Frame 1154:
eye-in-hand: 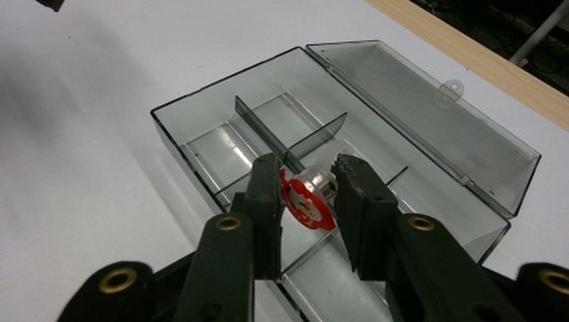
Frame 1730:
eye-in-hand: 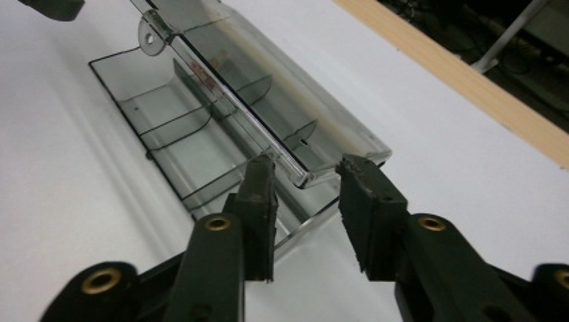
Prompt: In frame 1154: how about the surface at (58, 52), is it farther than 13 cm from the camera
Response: yes

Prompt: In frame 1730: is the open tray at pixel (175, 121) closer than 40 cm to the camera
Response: yes

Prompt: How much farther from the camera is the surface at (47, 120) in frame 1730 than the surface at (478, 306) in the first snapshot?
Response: 17.8 cm

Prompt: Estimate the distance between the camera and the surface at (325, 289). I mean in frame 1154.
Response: 17.4 cm

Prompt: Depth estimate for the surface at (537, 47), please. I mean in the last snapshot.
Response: 157.5 cm

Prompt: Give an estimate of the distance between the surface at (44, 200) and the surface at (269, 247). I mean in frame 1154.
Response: 18.5 cm

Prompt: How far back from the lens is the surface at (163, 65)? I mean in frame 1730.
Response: 24.3 cm

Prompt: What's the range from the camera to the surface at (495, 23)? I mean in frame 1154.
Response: 158.9 cm

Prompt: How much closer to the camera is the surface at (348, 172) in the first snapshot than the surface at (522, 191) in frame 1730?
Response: 16.6 cm

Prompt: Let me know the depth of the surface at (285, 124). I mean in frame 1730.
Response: 25.6 cm

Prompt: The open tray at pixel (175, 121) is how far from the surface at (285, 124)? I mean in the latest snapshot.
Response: 9.1 cm

